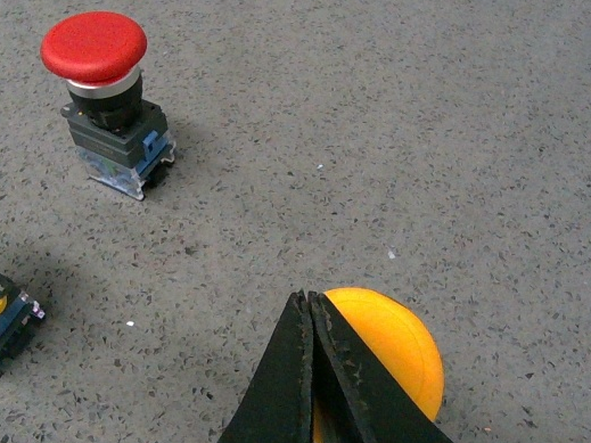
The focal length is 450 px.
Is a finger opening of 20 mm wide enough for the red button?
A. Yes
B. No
B. No
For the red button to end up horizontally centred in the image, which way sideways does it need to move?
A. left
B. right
B. right
